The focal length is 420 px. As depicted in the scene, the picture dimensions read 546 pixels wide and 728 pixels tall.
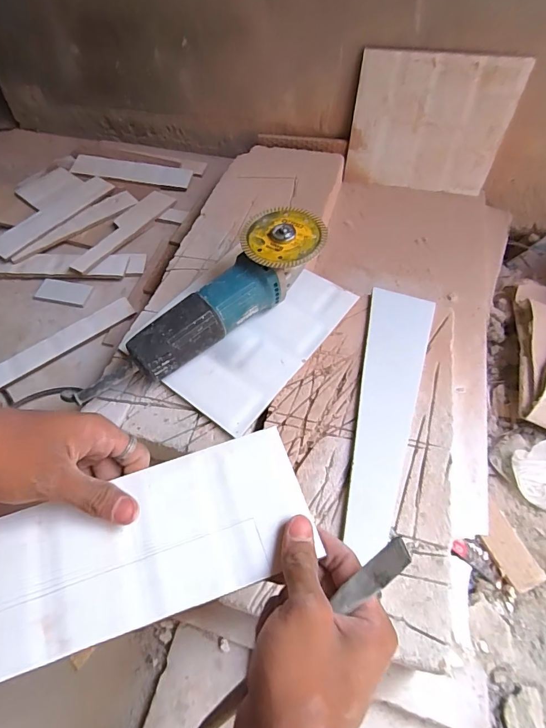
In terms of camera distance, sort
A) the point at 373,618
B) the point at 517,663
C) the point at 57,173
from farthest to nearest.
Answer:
1. the point at 57,173
2. the point at 517,663
3. the point at 373,618

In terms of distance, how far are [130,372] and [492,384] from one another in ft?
1.958

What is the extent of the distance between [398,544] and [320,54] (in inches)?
30.15

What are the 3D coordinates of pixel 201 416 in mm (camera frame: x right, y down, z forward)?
(-83, 56, 468)

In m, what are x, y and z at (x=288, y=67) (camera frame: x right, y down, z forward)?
(0.023, -0.527, 0.710)

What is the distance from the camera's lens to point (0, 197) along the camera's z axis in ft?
2.473

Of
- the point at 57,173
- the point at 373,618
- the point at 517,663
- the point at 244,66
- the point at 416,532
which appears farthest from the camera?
the point at 57,173

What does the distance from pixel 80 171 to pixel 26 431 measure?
2.375 feet

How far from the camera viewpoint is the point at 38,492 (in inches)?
10.43

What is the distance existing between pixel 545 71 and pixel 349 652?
80.7cm

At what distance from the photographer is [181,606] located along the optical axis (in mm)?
275

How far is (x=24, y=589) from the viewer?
0.278m

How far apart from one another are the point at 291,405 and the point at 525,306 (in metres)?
0.512

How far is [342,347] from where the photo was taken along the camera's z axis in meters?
0.519

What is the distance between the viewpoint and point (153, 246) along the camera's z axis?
28.32 inches

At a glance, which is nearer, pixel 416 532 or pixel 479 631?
pixel 416 532

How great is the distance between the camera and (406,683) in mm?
412

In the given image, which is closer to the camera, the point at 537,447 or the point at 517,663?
the point at 517,663

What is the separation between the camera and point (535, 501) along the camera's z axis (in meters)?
0.636

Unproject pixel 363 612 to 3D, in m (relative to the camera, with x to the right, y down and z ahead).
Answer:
(0.053, 0.148, 0.266)

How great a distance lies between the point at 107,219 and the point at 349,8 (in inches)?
20.91

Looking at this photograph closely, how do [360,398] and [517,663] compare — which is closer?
[360,398]

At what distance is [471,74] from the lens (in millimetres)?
642
